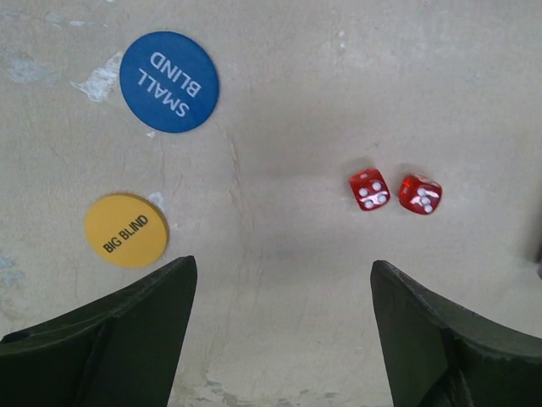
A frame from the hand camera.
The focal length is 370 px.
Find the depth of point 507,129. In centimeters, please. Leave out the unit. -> 18.9
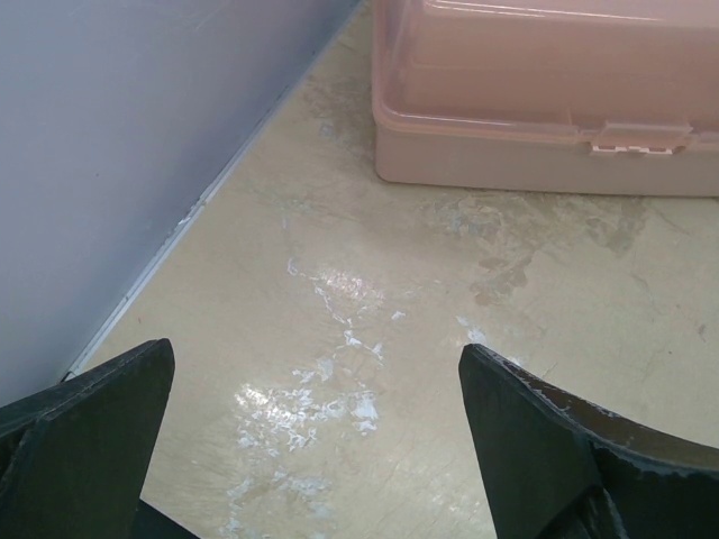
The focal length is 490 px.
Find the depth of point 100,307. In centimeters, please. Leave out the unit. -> 42.7
